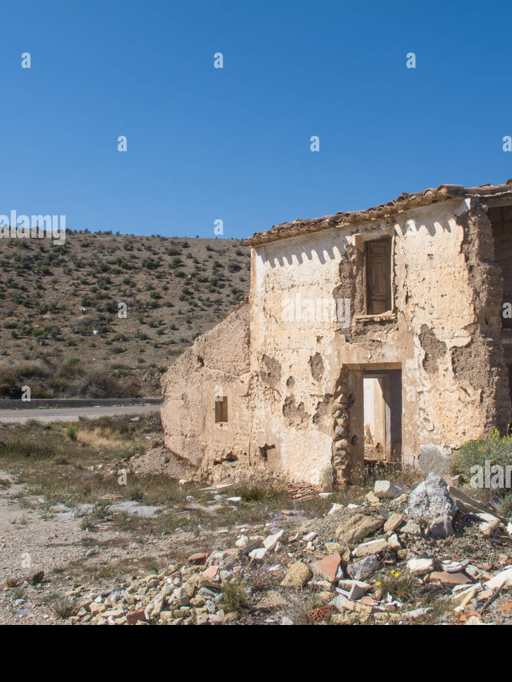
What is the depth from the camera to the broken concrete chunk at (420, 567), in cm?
571.9
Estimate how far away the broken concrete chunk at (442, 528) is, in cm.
644.1
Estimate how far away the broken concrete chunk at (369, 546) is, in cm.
607.0
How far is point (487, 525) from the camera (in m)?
6.613
